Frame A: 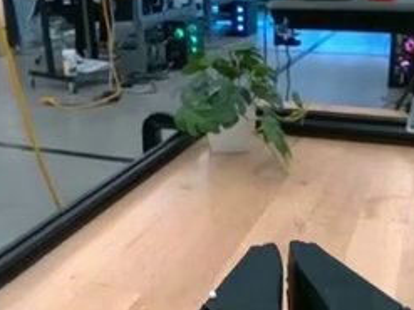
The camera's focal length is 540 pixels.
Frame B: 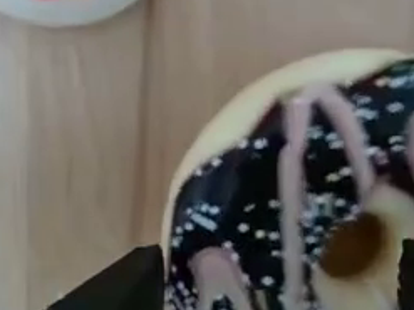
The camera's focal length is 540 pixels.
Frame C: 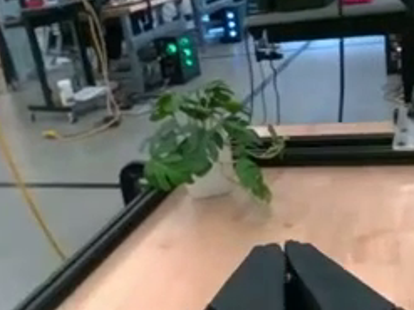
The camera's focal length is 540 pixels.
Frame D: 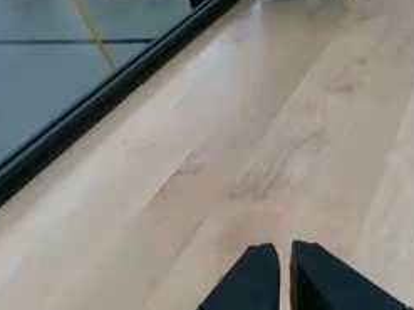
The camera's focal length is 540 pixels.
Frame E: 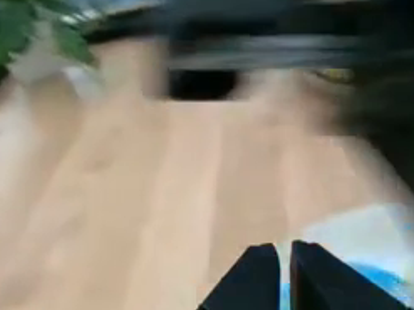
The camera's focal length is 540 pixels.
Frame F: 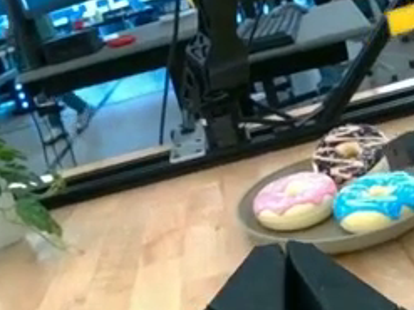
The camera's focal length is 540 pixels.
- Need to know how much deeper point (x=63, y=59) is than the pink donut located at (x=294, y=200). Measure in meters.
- approximately 0.733m
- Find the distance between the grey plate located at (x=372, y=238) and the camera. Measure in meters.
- approximately 0.438m
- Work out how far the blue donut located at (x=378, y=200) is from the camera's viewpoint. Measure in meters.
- approximately 0.455m
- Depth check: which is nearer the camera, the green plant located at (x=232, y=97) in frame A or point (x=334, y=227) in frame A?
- point (x=334, y=227) in frame A
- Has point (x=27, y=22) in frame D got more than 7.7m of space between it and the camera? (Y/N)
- N
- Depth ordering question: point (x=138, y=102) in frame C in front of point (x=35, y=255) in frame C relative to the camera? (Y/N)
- N
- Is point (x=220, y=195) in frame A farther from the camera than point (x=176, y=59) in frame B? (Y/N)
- Y
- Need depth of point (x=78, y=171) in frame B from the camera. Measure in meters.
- approximately 0.112m
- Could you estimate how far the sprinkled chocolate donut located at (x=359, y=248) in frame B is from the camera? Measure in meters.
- approximately 0.096m
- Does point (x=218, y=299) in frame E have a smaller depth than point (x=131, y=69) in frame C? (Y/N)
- Y
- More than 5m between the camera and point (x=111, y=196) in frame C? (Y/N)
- N
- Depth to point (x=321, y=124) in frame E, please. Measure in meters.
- approximately 0.416m
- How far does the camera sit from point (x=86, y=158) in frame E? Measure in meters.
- approximately 0.467m
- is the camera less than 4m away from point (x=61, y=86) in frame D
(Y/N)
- Y
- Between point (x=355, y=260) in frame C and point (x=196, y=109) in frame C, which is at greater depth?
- point (x=196, y=109) in frame C
